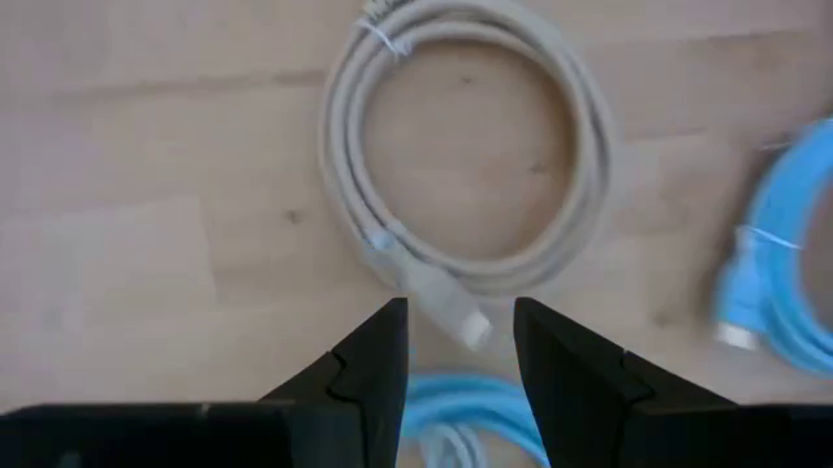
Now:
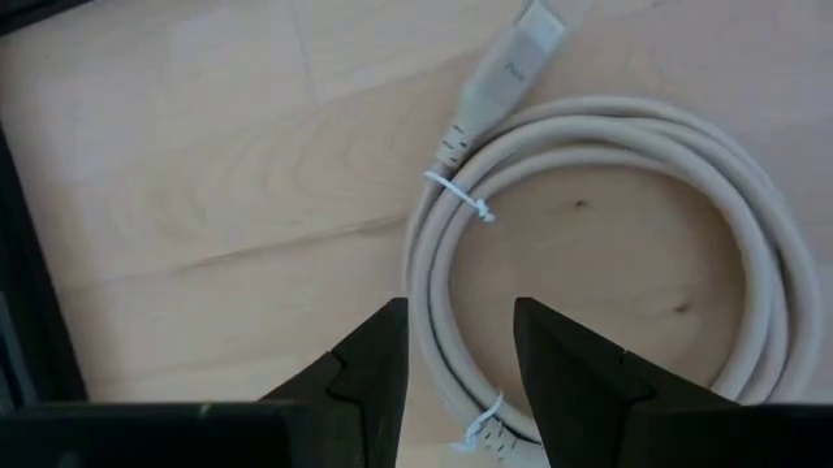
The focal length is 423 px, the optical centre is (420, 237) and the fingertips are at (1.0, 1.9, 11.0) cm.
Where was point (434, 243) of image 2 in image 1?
[353, 84]
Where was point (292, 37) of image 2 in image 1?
out of view
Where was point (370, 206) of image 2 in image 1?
[291, 55]
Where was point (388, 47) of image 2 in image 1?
out of view
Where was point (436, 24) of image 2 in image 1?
out of view
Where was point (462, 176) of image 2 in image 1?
[385, 25]
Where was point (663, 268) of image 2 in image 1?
[522, 135]
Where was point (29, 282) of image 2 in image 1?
out of view
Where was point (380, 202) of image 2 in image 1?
[302, 52]
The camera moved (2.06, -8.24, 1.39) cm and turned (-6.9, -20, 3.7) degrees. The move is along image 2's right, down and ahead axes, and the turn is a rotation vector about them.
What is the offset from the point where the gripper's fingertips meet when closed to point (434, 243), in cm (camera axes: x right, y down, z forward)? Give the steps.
In image 1: (353, 84)
Lens distortion: small
Corrected for the turn = (353, 84) rotated by (6.9, 20, -3.7) degrees = (491, 23)
Parallax in y = 23 - 243 = -220 px
Pixels from centre = 23 - 237 = -214 px
Depth = (focal length * move down - pixels from centre * move ahead) / parallax = (423 * (-8.24) - (-214) * 1.39) / (-220) = (-3485.52 - (-297.46)) / (-220) = -3188.06 / (-220) = 14.5 cm
Right of the camera = (x - centre x) * depth / focal length = (434 - 420) * 14.5 / 423 = 0.5 cm
Down from the camera = (y - centre y) * depth / focal length = (243 - 237) * 14.5 / 423 = 0.2 cm
Offset = (right, down, depth) - fingertips = (0.5, 0.2, 14.5) - (1.0, 1.9, 11.0) = (-0.5, -1.7, 3.5) cm
Between the fingers? no
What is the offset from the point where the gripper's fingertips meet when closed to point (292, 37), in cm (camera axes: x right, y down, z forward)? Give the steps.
In image 1: out of view, so can't triangulate
Estimated depth: about 15.4 cm
Right of the camera = (x - centre x) * depth / focal length = (292 - 420) * 15.4 / 423 = -4.7 cm
Down from the camera = (y - centre y) * depth / focal length = (37 - 237) * 15.4 / 423 = -7.3 cm
Offset = (right, down, depth) - fingertips = (-4.7, -7.3, 15.4) - (1.0, 1.9, 11.0) = (-5.7, -9.2, 4.4) cm
Between the fingers? no
